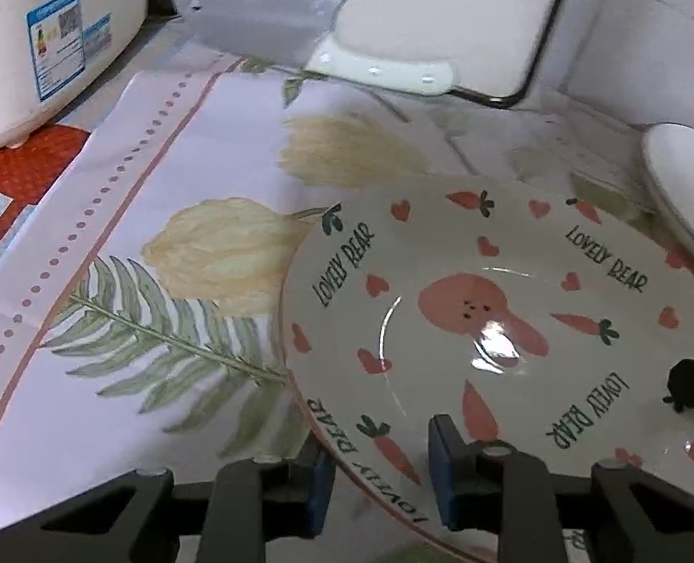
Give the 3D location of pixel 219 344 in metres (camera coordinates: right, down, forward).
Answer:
(-0.062, 0.030, 0.254)

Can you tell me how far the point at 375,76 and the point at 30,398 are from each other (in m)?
0.323

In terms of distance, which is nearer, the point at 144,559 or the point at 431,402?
the point at 144,559

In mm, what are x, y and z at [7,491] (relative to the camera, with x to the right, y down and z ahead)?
(-155, 92, 192)

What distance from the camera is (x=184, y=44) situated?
15.97 inches

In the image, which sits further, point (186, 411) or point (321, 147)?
point (321, 147)

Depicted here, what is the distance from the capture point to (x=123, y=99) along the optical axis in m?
0.350

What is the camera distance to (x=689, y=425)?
0.176 metres

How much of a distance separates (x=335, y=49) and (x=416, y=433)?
1.064ft

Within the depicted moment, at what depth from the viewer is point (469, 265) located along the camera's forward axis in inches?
8.78

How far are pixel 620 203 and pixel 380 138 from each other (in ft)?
0.618

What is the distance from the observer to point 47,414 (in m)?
0.218

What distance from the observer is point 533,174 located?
0.370 meters

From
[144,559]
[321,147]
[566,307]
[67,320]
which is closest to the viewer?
[144,559]

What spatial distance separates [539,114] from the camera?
415 millimetres

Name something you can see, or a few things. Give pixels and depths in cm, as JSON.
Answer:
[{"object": "cleaver", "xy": [287, 17], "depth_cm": 38.6}]

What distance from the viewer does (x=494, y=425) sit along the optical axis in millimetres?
172

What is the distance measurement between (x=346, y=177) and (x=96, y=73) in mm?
205
